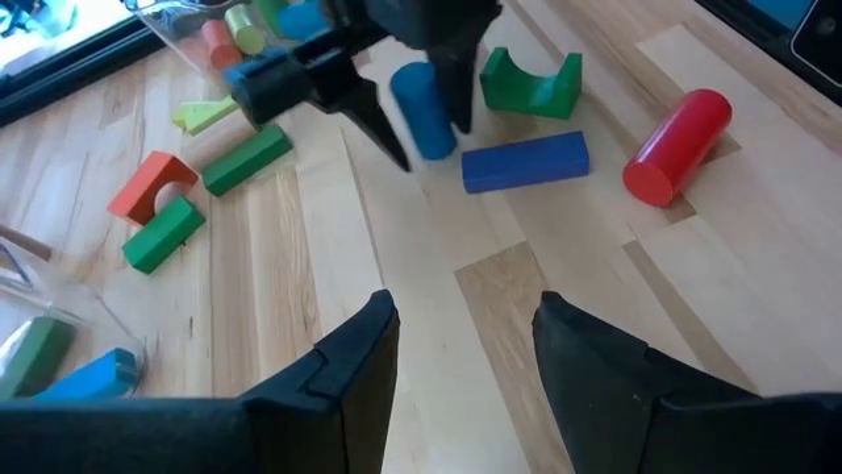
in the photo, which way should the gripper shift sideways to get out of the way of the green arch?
left

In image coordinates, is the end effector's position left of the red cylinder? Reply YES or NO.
YES

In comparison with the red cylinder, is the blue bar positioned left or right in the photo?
left

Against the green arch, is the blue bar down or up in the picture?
down

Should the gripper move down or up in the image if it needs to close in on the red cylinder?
up

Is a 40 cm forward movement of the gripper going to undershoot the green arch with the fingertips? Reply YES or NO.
NO

